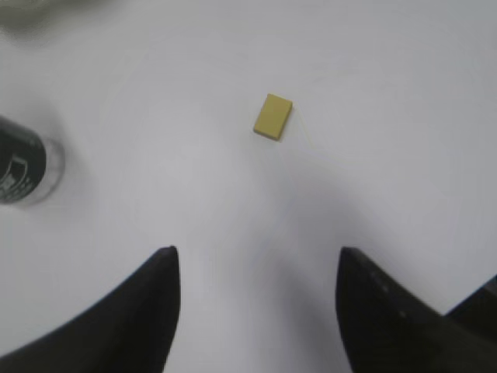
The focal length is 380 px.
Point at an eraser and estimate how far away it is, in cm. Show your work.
Position in the image: (272, 117)
Opposite edges: (265, 137), (281, 97)
Size in pixels = √((281 − 265)² + (137 − 97)²) = 43 px
Physical size ≈ 3.3 cm
Distance from the camera = focal length × physical size / size in pixels = 380 × 3.3 / 43 = 29.2 cm
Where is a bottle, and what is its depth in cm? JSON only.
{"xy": [19, 160], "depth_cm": 24.9}
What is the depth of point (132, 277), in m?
0.097
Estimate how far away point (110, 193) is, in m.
0.298
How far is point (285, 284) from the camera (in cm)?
27.8
